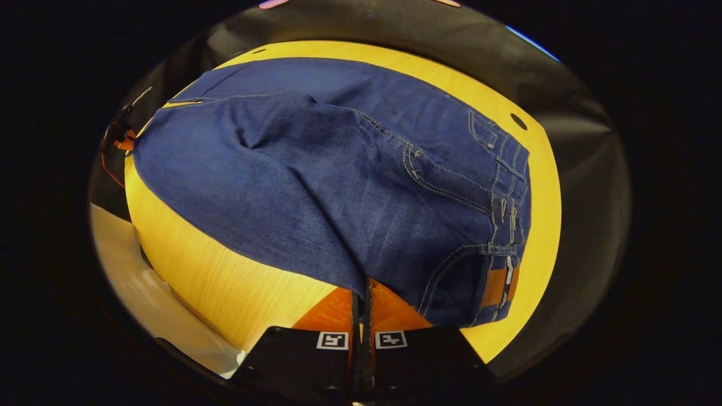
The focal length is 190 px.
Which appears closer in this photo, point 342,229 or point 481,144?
point 342,229

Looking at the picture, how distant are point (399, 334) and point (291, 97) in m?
0.280

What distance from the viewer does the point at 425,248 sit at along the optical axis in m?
0.138

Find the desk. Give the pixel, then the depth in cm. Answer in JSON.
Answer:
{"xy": [237, 282], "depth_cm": 13.7}

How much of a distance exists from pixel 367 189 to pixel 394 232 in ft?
0.155

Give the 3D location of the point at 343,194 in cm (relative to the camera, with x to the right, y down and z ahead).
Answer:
(-1.5, -1.3, 15.4)

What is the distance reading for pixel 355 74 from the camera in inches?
8.22

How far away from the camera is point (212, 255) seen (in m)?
0.141

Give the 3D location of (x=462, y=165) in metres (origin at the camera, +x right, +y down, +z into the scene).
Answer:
(0.109, -0.051, 0.166)

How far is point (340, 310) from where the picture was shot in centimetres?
9.4

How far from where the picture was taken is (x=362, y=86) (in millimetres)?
199

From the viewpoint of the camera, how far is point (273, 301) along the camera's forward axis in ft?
0.446

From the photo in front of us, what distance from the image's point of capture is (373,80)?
206 mm

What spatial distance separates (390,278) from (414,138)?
156 millimetres

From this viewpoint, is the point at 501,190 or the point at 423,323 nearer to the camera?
the point at 423,323

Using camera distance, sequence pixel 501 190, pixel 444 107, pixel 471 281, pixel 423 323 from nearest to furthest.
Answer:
1. pixel 423 323
2. pixel 471 281
3. pixel 501 190
4. pixel 444 107

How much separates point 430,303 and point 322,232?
0.371 feet

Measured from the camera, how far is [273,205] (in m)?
0.148
